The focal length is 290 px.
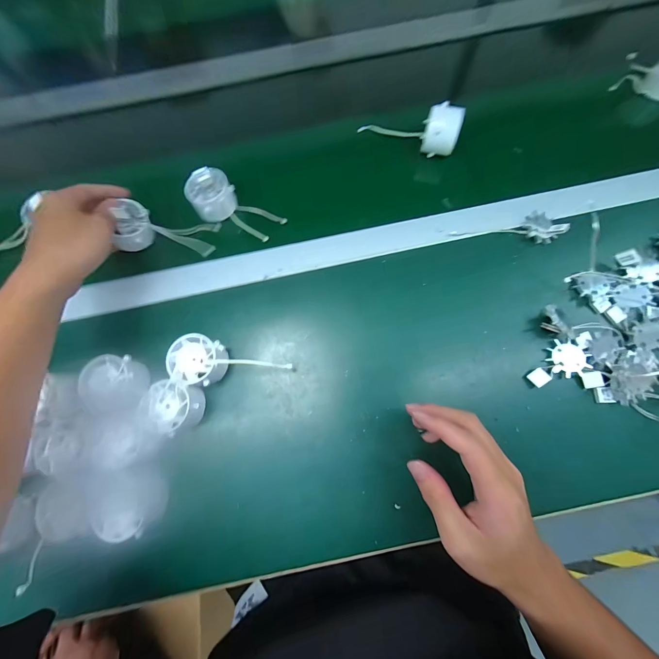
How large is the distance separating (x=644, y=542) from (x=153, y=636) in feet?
4.482

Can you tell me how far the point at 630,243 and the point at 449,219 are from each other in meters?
0.277

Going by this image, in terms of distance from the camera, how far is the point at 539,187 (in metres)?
0.824

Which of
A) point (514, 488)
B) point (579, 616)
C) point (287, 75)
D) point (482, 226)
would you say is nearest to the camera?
point (514, 488)

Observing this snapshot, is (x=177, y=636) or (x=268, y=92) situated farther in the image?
(x=268, y=92)

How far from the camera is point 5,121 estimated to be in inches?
24.53

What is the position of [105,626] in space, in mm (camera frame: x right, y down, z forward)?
(-367, 486, 482)

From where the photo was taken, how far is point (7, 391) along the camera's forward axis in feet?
0.721

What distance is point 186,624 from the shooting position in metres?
0.545

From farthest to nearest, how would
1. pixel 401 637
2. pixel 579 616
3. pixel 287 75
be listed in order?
pixel 287 75
pixel 401 637
pixel 579 616

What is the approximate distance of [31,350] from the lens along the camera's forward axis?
0.238 m

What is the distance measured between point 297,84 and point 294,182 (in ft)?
1.659

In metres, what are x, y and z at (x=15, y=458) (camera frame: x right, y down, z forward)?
(-0.236, 0.097, 0.221)

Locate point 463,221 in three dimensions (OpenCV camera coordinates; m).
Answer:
(0.162, -0.131, 0.356)

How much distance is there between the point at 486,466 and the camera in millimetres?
207

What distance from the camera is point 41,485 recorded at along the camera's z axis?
0.891 ft

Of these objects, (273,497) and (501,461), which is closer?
(501,461)

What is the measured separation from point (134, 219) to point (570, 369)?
0.505 m

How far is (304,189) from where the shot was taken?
0.486 metres

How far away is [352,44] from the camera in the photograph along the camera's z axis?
2.351 ft

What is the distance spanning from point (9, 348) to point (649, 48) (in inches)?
41.84

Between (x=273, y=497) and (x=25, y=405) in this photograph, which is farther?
(x=273, y=497)

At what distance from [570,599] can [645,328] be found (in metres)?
0.263
